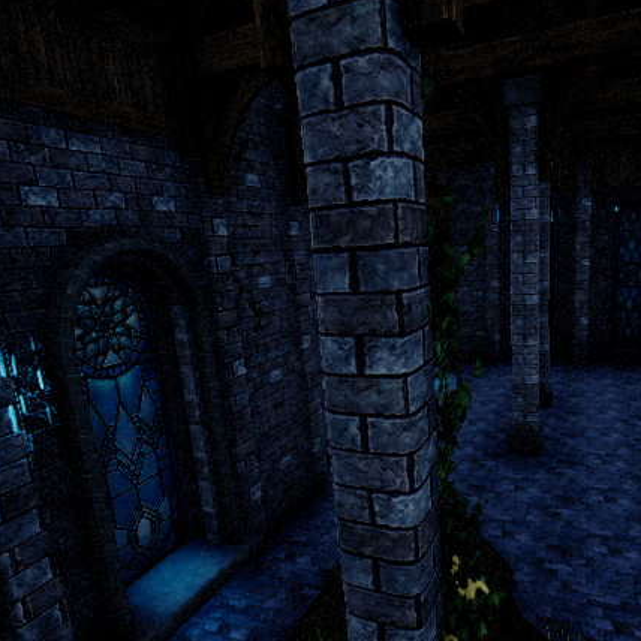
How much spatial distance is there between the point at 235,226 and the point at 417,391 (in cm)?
537

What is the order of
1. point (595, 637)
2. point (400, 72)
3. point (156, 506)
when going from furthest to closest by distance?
point (156, 506) > point (595, 637) > point (400, 72)

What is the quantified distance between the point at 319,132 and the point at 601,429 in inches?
430

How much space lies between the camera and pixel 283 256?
320 inches

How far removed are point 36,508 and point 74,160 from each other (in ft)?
10.8

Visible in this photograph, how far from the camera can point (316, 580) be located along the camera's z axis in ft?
21.4

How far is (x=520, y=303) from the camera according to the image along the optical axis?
9140mm

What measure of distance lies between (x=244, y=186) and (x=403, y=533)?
6.01 m

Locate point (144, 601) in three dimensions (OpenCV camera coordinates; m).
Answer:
(-2.01, 3.28, 5.65)

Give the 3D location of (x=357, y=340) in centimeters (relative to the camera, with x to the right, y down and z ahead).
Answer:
(18, 10, 227)

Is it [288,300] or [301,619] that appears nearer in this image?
[301,619]

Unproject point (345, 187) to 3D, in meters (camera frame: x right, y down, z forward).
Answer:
(0.12, -0.58, 2.19)

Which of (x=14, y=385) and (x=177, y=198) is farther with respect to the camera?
(x=177, y=198)

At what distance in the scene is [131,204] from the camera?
222 inches

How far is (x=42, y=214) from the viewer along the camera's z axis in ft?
15.8

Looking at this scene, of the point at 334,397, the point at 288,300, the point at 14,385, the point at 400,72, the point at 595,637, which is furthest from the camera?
the point at 288,300

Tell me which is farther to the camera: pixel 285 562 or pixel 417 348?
pixel 285 562

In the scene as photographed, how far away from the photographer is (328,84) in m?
2.15

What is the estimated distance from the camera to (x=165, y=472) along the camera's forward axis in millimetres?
6425

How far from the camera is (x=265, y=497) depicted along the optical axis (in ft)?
24.9

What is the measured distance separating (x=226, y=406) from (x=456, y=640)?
4.76 m

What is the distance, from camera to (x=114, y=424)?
5824 millimetres

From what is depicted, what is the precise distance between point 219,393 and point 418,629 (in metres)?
4.37
